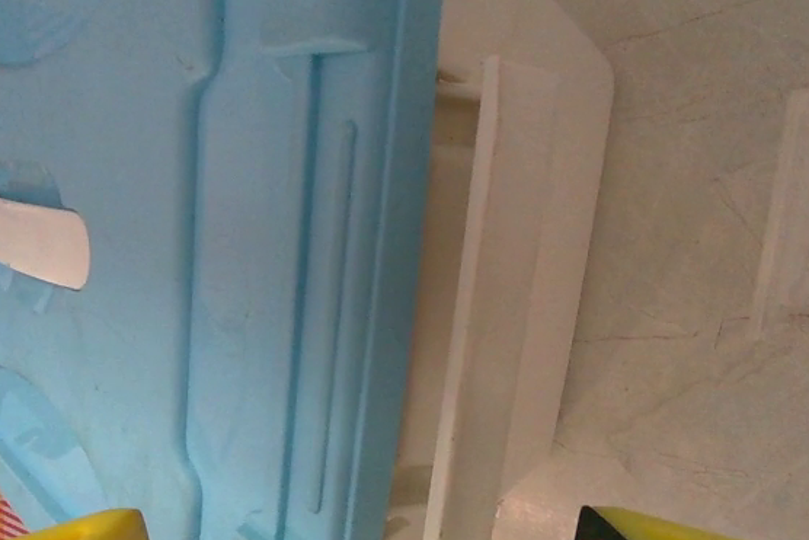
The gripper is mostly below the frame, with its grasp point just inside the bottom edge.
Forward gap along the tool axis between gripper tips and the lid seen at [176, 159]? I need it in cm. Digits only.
6.8
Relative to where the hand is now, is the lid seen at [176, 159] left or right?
left
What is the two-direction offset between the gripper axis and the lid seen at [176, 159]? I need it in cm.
left by 4.3 and up by 4.8
